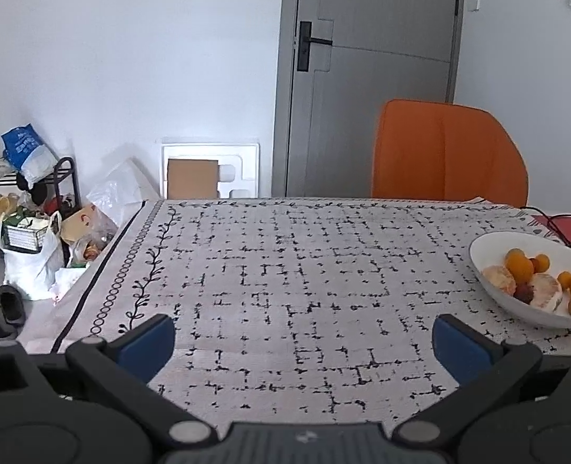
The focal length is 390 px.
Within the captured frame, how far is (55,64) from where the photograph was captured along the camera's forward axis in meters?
1.559

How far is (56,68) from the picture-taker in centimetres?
156.7

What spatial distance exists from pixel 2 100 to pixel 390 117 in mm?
1930

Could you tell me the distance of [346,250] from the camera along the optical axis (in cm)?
49.8

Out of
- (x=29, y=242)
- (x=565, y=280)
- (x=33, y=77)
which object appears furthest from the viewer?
(x=33, y=77)

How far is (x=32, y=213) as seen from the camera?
5.020 feet

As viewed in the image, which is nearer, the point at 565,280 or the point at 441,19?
the point at 565,280

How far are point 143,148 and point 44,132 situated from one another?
0.572m

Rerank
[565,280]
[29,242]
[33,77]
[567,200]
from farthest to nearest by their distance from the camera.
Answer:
1. [33,77]
2. [29,242]
3. [567,200]
4. [565,280]

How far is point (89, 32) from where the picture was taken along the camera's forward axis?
4.983 feet

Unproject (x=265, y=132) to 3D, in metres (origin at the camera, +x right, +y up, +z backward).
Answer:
(-0.097, 0.468, -1.820)

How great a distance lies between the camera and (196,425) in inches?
2.45

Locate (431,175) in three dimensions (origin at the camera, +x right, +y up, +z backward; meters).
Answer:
(0.365, 0.141, -0.930)

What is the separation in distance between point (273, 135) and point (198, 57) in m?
0.517

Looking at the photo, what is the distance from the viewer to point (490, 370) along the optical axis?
0.075m

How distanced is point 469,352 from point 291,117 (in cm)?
178.3

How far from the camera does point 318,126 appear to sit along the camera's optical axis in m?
1.816

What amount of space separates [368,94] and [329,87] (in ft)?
0.638

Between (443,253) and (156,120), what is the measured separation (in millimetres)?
1598

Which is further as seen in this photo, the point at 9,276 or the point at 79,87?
the point at 79,87

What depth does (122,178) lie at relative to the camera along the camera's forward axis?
164.0 centimetres

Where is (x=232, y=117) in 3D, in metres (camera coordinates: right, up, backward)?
(-0.250, 0.536, -1.774)

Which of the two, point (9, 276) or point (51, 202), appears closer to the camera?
point (9, 276)
